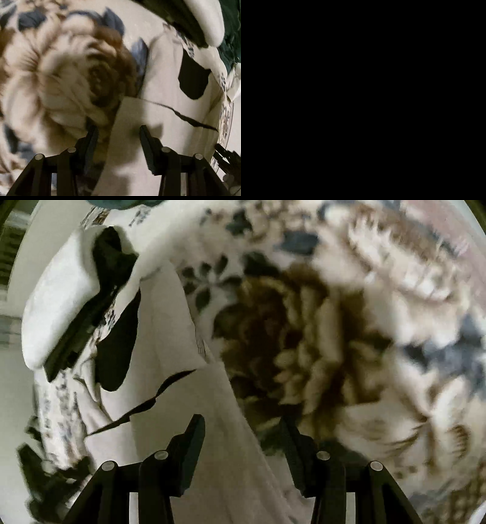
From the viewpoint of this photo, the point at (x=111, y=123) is 141 millimetres away.
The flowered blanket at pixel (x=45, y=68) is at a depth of 104 millimetres.
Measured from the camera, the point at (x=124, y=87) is 153 millimetres away.
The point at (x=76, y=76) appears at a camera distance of 125 millimetres.
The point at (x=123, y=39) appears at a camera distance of 173 millimetres.
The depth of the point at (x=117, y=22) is 163 millimetres.
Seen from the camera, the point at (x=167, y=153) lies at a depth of 70 millimetres.
